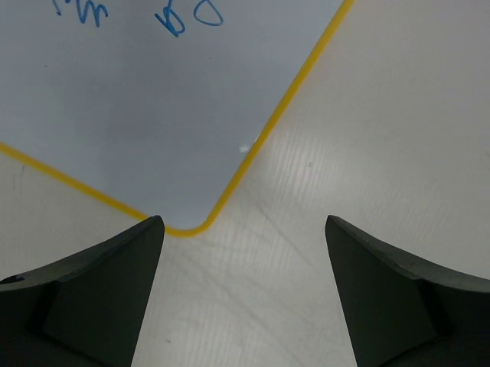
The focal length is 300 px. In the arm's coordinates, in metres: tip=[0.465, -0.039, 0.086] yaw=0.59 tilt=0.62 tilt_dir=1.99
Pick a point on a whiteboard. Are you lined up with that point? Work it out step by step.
Whiteboard: at (145, 99)
Going straight down, the gripper lands at: (233, 183)
Offset right in the image ~ -0.057 m
Offset up in the image ~ 0.061 m
Image right, in the arm's axes = (cos(yaw), sin(yaw)) = (cos(0.59), sin(0.59)) = (0.831, 0.556)
Image up, in the arm's axes = (-sin(yaw), cos(yaw)) = (-0.556, 0.831)
Move = offset right * image right + offset up * image up = -0.057 * (0.831, 0.556) + 0.061 * (-0.556, 0.831) = (-0.081, 0.019) m
New position = tip + move = (0.465, -0.039) + (-0.081, 0.019) = (0.384, -0.020) m
Distance to move = sqrt((-0.081)**2 + 0.019**2) = 0.083 m
Lined up (within 0.02 m)? 0.083 >= 0.02, so no
